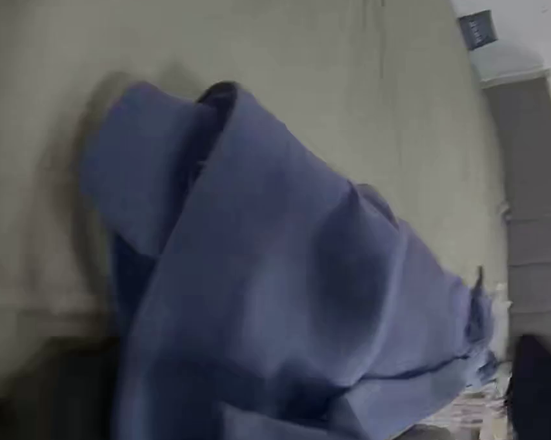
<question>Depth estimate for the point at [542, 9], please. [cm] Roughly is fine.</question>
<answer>It's 96 cm away.</answer>
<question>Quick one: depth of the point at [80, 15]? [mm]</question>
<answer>Roughly 101 mm.</answer>
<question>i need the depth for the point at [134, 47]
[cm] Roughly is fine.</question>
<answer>It's roughly 12 cm from the lens.</answer>
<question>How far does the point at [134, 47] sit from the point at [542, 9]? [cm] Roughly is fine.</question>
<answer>Around 152 cm, point to point.</answer>
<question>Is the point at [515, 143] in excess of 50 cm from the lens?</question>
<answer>yes</answer>
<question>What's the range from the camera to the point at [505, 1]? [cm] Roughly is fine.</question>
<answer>99 cm or so.</answer>
